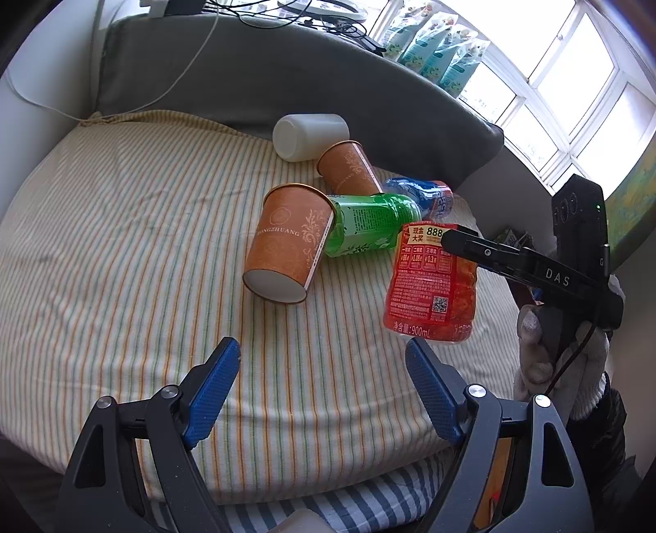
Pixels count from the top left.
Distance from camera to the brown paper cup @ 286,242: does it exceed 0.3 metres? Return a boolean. false
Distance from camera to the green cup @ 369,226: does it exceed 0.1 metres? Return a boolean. true
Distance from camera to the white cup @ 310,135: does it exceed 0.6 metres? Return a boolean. false
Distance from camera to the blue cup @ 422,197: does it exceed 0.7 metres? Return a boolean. false
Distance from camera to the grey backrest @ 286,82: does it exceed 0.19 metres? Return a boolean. true
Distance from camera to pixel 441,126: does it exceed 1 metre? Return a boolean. false
